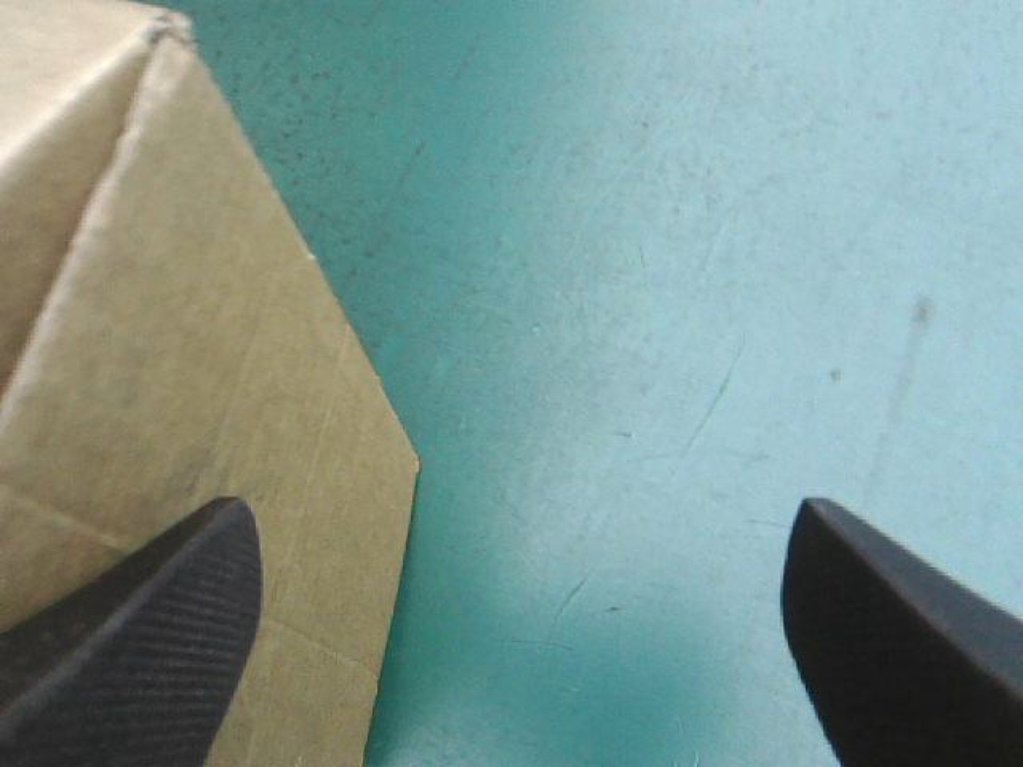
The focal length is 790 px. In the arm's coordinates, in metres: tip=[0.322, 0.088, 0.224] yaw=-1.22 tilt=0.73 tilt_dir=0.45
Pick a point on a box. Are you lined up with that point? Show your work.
Box: pixel (186, 366)
Where the gripper would land if lowered vertically: (546, 602)
Gap right in the picture ≈ -0.047 m
Gap up in the picture ≈ 0.024 m
Picture right, in the arm's axes = (cos(yaw), sin(yaw)) = (cos(-1.22), sin(-1.22)) = (0.344, -0.939)
Picture up, in the arm's axes = (-sin(yaw), cos(yaw)) = (0.939, 0.344)
Move = gap right × picture right + gap up × picture up = -0.047 × (0.344, -0.939) + 0.024 × (0.939, 0.344) = (0.006, 0.052) m
Goal = tip + move = (0.322, 0.088) + (0.006, 0.052) = (0.328, 0.140) m
Length of the move = √(0.006² + 0.052²) = 0.052 m
Lined up (within 0.02 m)? 0.052 ≥ 0.02, so no
